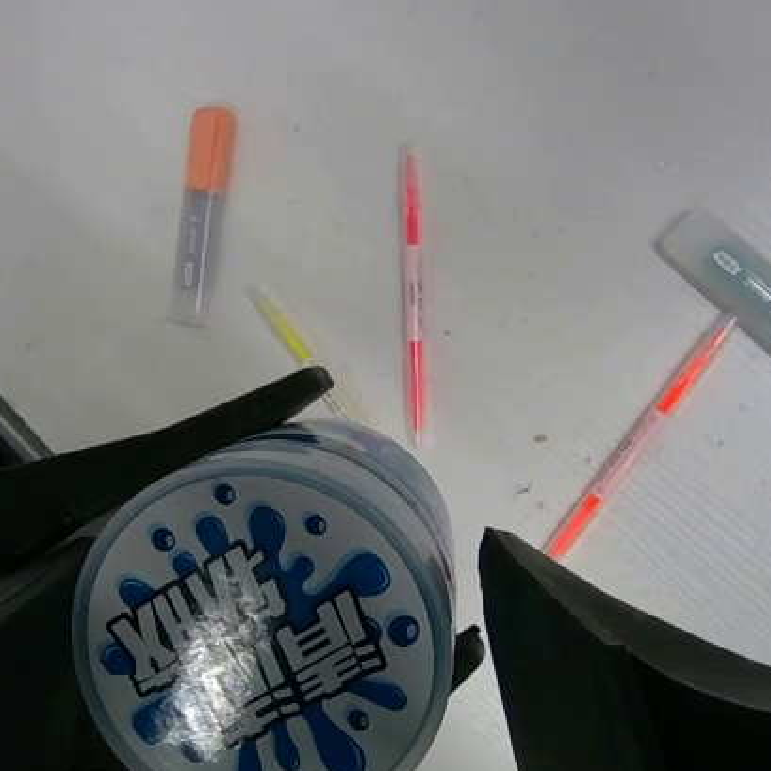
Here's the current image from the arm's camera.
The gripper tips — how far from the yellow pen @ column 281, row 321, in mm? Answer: Approximately 276 mm
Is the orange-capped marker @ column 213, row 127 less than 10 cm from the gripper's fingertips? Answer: No
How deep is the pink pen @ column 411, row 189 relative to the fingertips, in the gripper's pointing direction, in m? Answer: Approximately 0.263 m
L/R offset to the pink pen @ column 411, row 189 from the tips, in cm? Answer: 5.3 cm to the right
